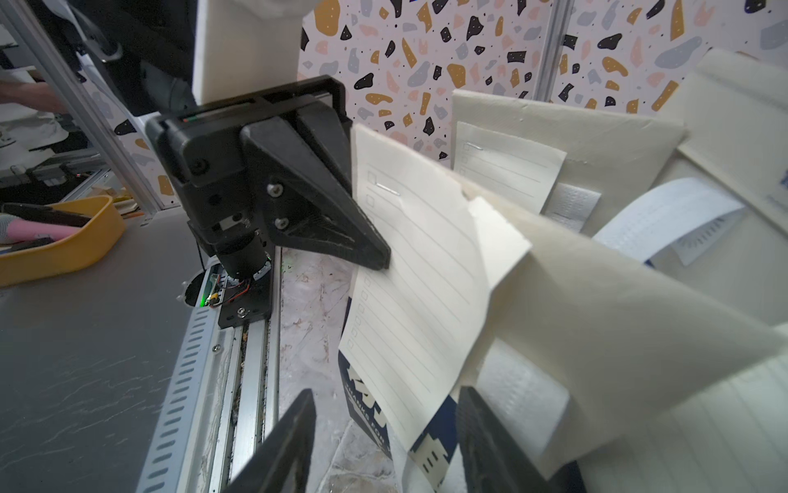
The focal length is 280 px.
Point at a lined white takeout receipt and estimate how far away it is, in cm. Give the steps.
Pixel: (513, 165)
Opposite edges: (455, 146), (553, 184)
Span in the image = √((553 - 455)² + (184 - 146)²) = 105 px
Real span ≈ 7.0 cm
Distance = focal length · real span / span in the image = 280 · 7.0 / 105 = 18.7 cm
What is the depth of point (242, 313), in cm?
38.7
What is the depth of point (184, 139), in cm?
11.1
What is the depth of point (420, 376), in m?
0.126
